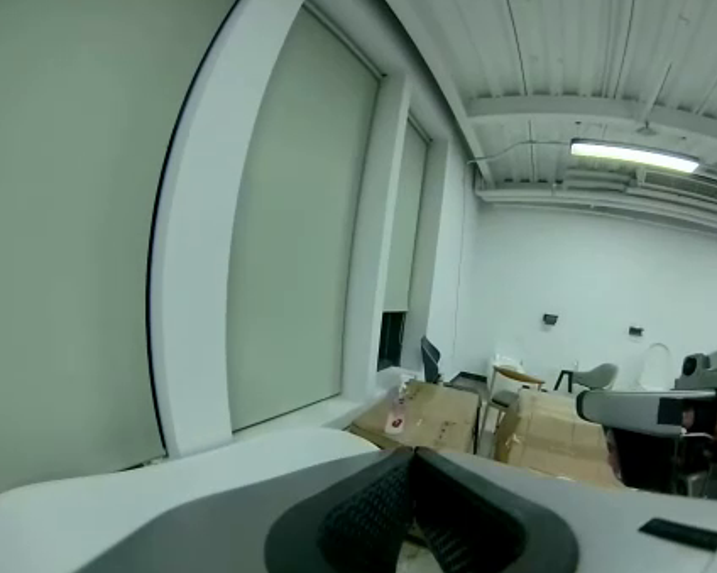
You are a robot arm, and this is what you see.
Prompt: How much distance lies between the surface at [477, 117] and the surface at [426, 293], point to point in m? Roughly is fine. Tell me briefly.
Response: About 1.7 metres apart.

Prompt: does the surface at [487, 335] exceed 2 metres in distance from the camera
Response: Yes.

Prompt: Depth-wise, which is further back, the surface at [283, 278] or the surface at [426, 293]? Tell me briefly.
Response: Farther: the surface at [426, 293]

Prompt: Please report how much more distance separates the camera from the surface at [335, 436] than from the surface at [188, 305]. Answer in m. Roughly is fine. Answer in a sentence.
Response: That's about 0.2 metres.

